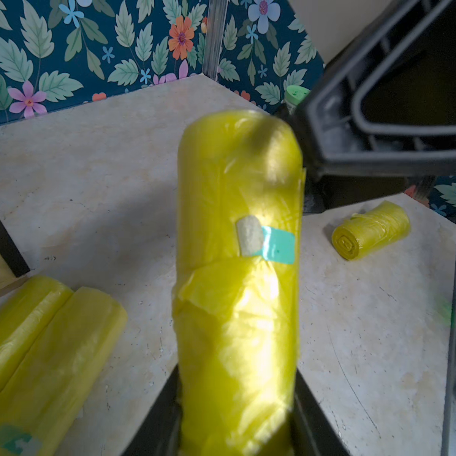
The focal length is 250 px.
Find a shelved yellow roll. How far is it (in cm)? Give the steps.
Location: (239, 155)
Edges: (176, 281), (297, 286)
Size in the image = sqrt((297 - 176)**2 + (286 - 281)**2) = 121 px
Real size ~ 3.6 cm
Depth = focal length * real size / size in the image = 250 * 3.6 / 121 = 7.4 cm
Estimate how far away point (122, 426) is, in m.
0.216
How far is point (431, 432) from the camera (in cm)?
27.1
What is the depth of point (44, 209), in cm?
33.1
